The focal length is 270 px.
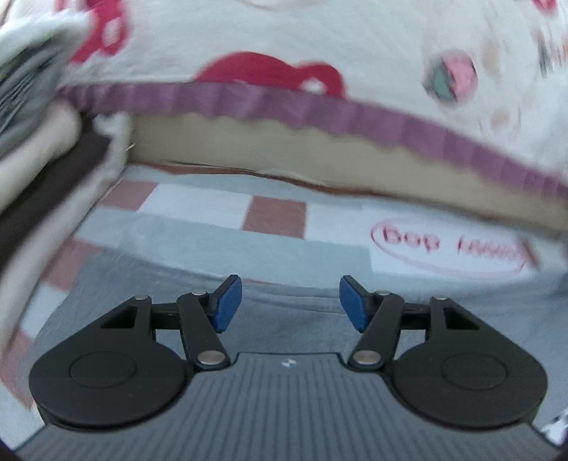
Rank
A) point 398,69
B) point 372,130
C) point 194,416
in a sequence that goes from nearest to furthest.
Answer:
point 194,416 → point 398,69 → point 372,130

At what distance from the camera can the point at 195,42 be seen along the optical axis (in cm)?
25.4

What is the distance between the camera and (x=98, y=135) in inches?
10.50

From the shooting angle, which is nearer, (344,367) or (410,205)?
(344,367)

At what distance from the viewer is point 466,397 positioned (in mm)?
39

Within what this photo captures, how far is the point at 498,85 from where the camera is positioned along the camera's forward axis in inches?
8.98

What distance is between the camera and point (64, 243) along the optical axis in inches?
8.40

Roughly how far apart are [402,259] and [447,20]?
0.932 ft

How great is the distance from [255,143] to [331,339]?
254mm

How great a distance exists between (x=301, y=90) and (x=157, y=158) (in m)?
0.231

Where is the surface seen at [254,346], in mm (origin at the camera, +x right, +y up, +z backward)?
(-23, -89, -169)

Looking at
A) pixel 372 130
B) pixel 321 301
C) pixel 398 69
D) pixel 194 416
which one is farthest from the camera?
pixel 372 130

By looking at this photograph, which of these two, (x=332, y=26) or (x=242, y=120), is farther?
(x=242, y=120)

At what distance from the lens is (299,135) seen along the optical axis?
1.056 ft

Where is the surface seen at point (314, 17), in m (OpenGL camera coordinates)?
(0.029, 0.221, -0.229)

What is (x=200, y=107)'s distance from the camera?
309mm

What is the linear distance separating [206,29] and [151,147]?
19.3 centimetres

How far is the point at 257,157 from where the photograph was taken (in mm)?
348

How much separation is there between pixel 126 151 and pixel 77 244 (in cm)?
18.5

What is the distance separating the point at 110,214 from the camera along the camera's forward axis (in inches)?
10.08

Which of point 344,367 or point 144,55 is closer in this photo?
point 344,367

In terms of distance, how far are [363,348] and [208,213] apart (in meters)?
0.240

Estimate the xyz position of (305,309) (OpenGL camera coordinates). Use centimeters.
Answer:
(1.3, -6.9, -19.6)
